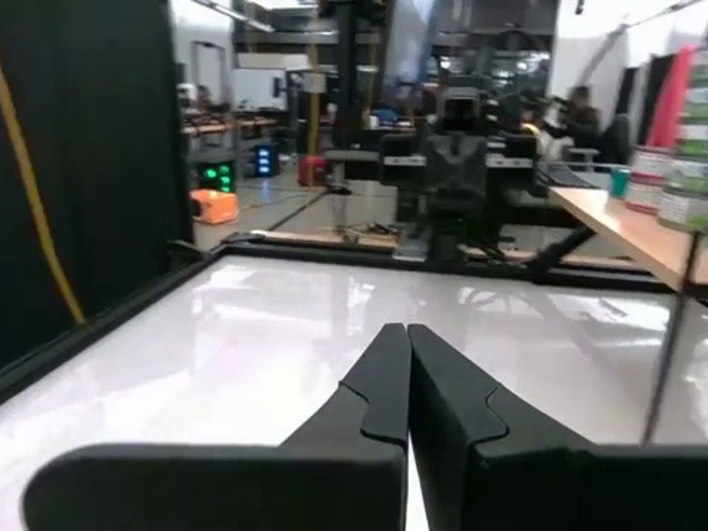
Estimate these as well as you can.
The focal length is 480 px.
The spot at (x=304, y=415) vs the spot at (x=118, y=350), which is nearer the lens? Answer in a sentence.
I'd say the spot at (x=304, y=415).
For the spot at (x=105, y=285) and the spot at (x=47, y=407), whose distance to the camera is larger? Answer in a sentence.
The spot at (x=105, y=285) sits farther back.
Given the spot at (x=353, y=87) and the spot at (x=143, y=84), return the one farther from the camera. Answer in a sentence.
The spot at (x=143, y=84), it's more distant.
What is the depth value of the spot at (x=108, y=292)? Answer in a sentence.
I'd say 169.7 cm.
